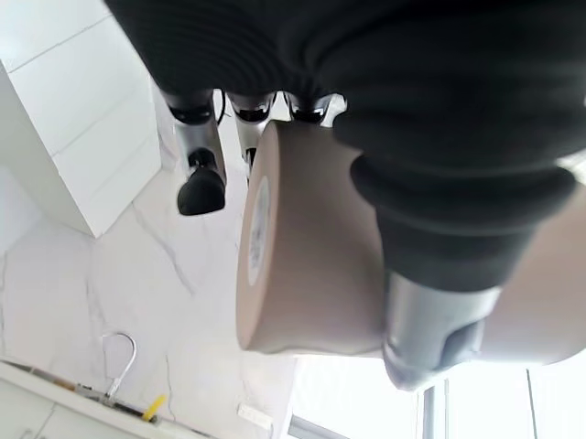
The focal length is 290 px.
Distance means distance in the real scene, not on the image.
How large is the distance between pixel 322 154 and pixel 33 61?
1259mm

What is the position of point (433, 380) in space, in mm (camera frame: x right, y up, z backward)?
(40, -43, -84)

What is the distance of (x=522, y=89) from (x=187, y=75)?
76 mm

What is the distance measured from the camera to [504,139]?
4.3cm

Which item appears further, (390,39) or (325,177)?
(325,177)

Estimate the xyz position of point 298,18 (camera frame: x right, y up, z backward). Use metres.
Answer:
(0.000, 0.038, -0.050)

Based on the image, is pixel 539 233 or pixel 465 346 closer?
pixel 465 346

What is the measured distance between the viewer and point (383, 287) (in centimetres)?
8.1

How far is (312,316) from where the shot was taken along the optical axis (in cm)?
8.3

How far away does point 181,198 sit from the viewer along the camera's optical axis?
13.3 centimetres

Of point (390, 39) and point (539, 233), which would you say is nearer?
point (390, 39)

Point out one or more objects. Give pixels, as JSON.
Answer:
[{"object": "cup", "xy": [311, 266]}]

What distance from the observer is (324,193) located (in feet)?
0.28

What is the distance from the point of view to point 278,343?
0.09 m

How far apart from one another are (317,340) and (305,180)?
4.9 centimetres

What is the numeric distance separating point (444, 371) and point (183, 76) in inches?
4.33

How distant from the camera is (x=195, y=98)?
4.22 inches

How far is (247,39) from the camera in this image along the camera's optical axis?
61 millimetres
